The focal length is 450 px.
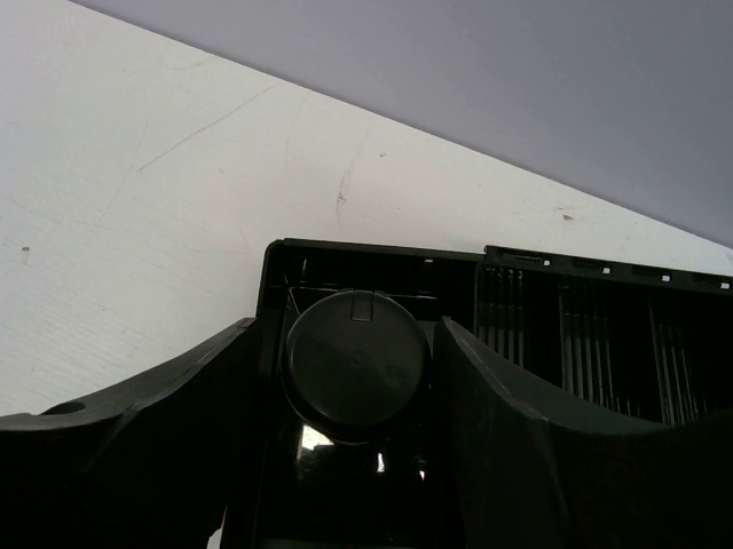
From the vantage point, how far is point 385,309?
0.127 m

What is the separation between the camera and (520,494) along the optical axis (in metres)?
0.072

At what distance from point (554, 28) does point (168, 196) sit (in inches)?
8.49

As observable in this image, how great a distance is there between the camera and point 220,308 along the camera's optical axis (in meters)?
0.232

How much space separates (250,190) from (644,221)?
23.5cm

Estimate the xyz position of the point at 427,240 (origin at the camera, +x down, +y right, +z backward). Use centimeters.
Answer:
(-2.3, 3.4, -25.3)

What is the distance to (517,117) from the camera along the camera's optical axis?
9.77 inches

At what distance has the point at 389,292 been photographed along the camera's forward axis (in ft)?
0.721

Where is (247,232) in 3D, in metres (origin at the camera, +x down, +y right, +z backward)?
(-0.027, -0.066, -0.249)

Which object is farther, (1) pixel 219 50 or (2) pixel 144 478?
(1) pixel 219 50

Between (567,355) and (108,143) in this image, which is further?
(108,143)

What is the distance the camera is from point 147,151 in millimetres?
266

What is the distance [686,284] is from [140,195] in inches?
11.11

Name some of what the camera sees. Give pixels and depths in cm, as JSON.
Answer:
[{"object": "round black cap", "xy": [354, 365], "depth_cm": 12.0}, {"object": "black slotted plastic tray", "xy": [596, 343], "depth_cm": 21.8}]

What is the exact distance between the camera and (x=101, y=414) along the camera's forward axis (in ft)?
0.236

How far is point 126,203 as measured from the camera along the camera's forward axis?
253 millimetres

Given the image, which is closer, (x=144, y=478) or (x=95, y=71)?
(x=144, y=478)

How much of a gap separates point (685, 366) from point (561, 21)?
173 millimetres
